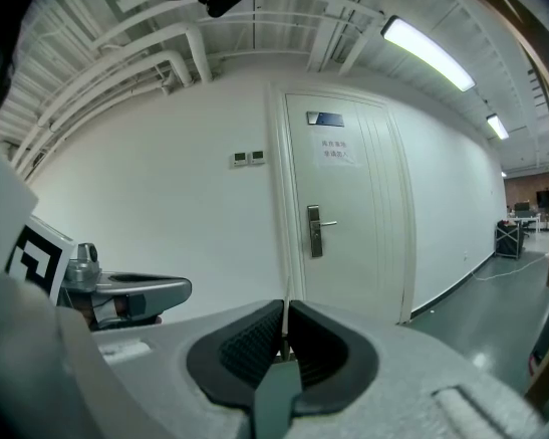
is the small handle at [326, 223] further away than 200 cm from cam nope
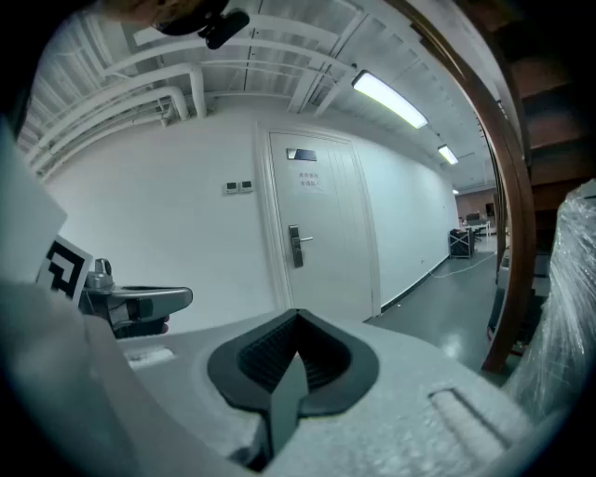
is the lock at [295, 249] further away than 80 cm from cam yep
